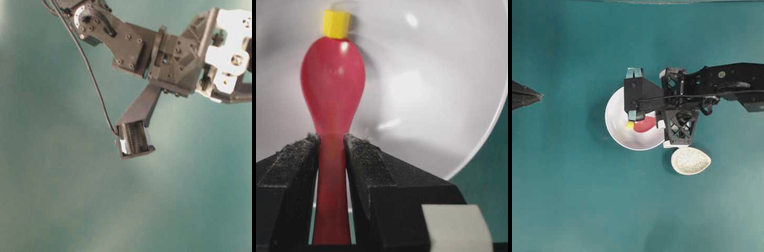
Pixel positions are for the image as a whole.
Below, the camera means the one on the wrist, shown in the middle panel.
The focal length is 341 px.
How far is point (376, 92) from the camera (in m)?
0.225
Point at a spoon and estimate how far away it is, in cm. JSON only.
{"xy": [332, 78], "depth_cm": 18.6}
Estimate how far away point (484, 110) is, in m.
0.175
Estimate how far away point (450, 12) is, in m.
0.186
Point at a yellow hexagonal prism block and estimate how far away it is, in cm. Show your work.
Position in the image: (336, 23)
Opposite edges: (333, 37), (338, 10)
Span in pixels = sqrt((338 - 333)^2 + (37 - 10)^2) = 27 px
Real span ≈ 1.5 cm
Depth = focal length * real span / span in pixels = 341 * 1.5 / 27 = 18.9 cm
